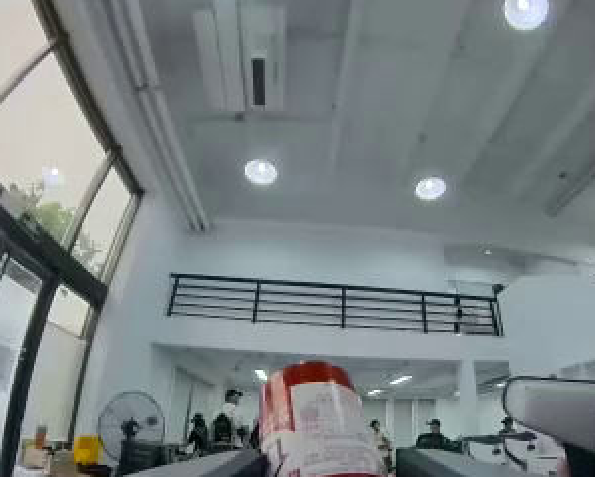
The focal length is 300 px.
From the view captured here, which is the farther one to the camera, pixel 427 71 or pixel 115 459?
pixel 427 71

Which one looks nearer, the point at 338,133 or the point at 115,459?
the point at 115,459

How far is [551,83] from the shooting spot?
12.984ft

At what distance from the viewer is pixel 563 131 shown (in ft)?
14.798

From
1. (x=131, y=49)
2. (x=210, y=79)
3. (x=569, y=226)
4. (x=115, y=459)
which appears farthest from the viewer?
(x=569, y=226)

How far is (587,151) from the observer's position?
461.2 cm

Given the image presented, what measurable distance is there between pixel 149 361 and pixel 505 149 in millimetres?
7466

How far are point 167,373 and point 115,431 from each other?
2.435 m

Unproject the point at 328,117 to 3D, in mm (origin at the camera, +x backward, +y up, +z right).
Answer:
(-5265, 2116, 512)

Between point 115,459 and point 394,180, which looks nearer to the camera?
point 115,459

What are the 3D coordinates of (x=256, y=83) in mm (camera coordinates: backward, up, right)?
(-3455, 1794, -486)

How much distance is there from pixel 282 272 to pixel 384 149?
119.40 inches

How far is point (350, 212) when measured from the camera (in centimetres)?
611.1

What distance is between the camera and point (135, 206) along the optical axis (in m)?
4.609

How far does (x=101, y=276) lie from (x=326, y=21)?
15.330 feet

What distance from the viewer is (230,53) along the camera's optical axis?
143.36 inches

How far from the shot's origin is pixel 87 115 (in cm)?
339.5

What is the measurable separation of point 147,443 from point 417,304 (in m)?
4.764

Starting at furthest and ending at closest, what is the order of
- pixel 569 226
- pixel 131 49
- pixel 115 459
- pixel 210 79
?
pixel 569 226 → pixel 210 79 → pixel 131 49 → pixel 115 459

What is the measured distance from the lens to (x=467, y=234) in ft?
19.267

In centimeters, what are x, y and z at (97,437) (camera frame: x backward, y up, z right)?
(-268.6, -213.6, -237.3)

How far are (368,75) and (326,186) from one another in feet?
8.035

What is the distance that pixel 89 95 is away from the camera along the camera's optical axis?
3.325 m
